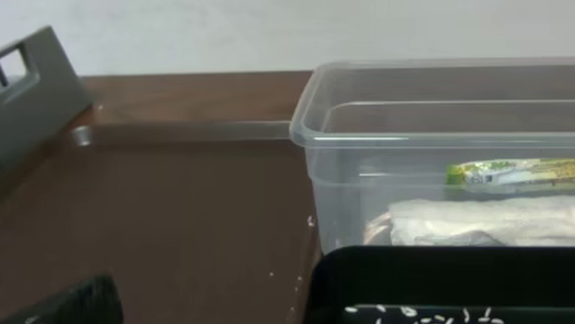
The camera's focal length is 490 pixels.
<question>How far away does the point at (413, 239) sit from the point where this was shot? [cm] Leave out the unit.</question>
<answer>30.3</answer>
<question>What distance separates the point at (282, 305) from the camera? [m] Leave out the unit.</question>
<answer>0.314</answer>
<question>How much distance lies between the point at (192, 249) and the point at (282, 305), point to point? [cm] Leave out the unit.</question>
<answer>9.1</answer>
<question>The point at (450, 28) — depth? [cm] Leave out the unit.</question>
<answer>55.9</answer>
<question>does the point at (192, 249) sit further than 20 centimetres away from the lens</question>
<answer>yep</answer>
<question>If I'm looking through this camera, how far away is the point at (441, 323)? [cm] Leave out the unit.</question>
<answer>28.2</answer>
